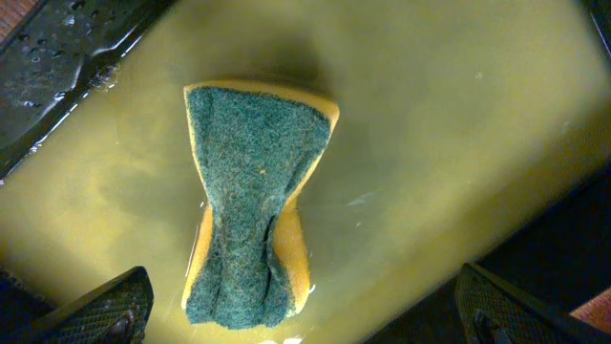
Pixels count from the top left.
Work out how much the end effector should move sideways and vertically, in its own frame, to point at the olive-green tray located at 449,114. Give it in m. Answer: 0.06 meters right, 0.04 meters up.
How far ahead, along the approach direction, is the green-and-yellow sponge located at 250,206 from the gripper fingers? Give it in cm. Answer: 2 centimeters.
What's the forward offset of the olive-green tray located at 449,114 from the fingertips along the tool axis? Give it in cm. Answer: 6 centimeters.
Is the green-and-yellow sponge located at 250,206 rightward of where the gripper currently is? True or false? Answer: False.
